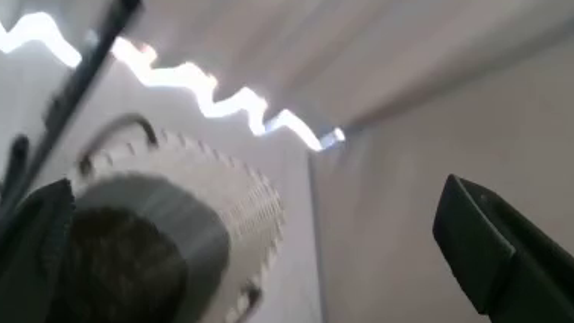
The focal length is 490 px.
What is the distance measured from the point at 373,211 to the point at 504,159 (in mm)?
378

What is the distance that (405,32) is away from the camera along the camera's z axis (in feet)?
4.231

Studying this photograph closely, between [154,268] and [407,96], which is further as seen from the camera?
[407,96]

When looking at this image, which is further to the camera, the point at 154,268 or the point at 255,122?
the point at 255,122

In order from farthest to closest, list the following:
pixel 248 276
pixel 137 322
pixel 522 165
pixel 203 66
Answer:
pixel 203 66 > pixel 522 165 > pixel 137 322 > pixel 248 276

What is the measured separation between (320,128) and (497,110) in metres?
0.569

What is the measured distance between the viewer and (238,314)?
69.1 centimetres

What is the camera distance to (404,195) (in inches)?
54.61

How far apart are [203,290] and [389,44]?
0.795 metres

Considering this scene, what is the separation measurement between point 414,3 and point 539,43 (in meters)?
0.309

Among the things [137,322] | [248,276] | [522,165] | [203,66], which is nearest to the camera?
[248,276]

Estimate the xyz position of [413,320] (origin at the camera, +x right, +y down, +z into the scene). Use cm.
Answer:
(31.5, 40.1, 124.6)

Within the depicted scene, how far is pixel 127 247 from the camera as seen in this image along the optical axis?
1035mm

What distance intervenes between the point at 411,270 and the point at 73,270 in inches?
32.93

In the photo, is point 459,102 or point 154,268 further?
point 459,102

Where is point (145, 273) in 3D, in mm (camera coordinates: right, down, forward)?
(-314, 250, 1047)

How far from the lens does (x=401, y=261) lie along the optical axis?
52.26 inches

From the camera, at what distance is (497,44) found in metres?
1.295

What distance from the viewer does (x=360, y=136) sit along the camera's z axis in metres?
1.581

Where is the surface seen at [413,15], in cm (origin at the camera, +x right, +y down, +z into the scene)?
(29.3, -34.0, 123.6)

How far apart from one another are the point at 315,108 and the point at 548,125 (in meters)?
0.649

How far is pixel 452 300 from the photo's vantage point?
3.899ft

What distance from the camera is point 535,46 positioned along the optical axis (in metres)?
1.248
